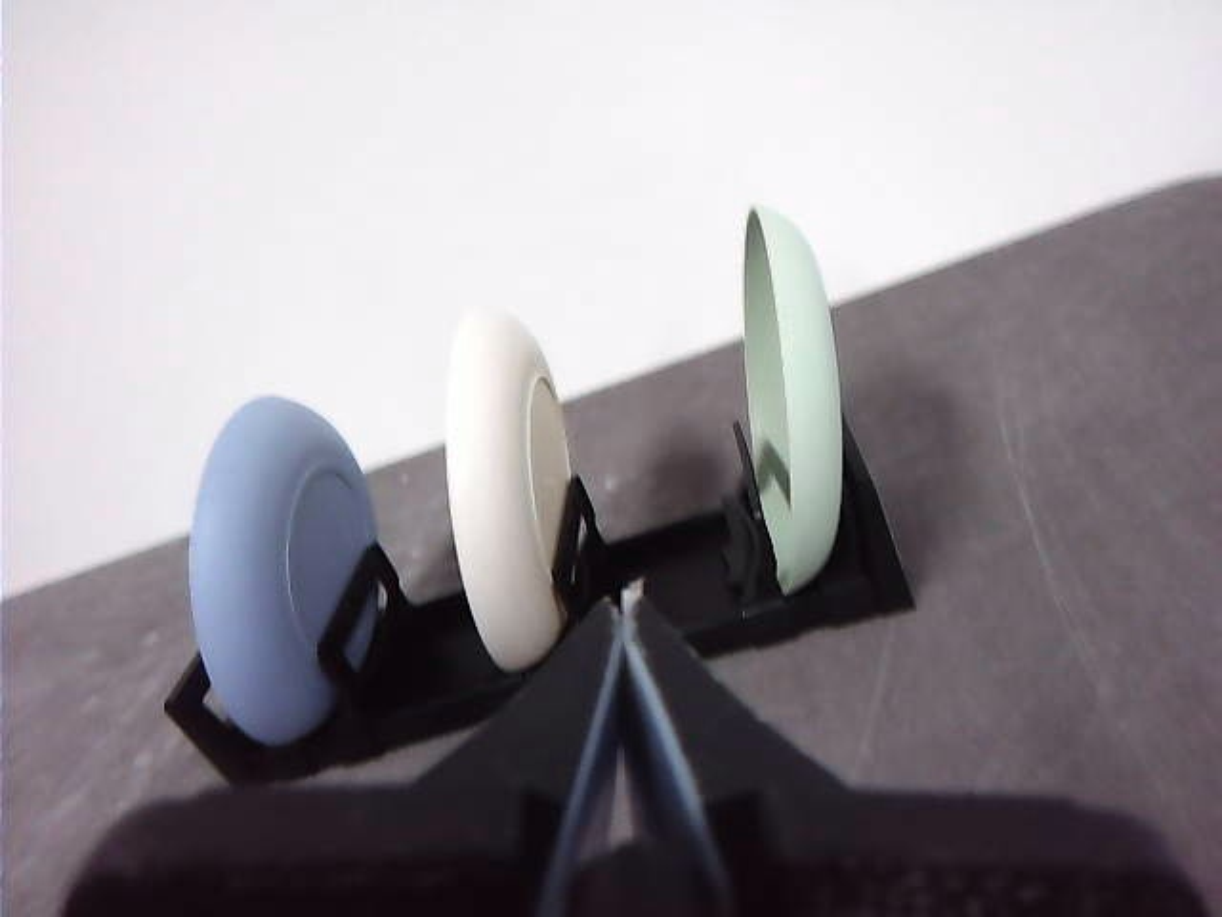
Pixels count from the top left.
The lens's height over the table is thirty-two centimetres.
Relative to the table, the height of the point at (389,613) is three centimetres.
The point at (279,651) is ten centimetres above the table.
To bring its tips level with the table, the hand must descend twenty-four centimetres.
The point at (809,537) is seven centimetres above the table.
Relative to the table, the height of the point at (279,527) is fifteen centimetres.
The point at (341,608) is seven centimetres above the table.
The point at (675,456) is zero centimetres above the table.
